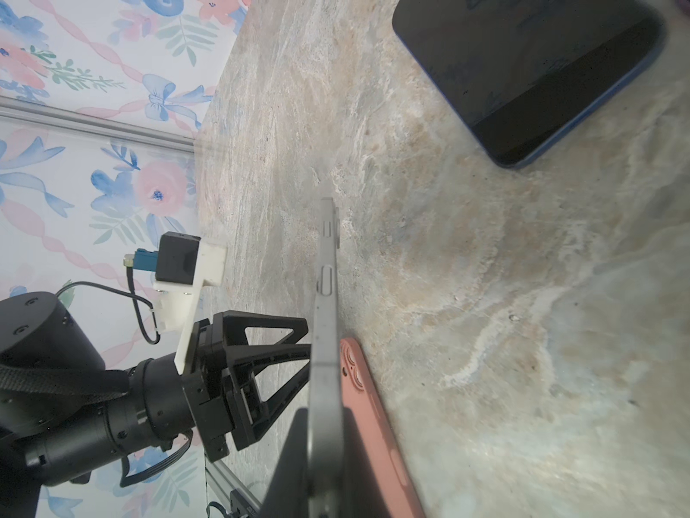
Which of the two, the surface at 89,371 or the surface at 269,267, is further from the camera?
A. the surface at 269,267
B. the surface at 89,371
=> A
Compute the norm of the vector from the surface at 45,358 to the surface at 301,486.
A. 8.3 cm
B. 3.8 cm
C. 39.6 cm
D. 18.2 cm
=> D
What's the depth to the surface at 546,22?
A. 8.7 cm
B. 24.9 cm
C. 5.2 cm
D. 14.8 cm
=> D
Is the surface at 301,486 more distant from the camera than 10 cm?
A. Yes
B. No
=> B
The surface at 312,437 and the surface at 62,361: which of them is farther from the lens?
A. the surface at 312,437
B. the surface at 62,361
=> B
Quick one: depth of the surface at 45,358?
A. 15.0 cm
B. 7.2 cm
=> A
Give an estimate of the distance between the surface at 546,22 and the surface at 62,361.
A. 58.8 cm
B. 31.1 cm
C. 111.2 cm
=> B
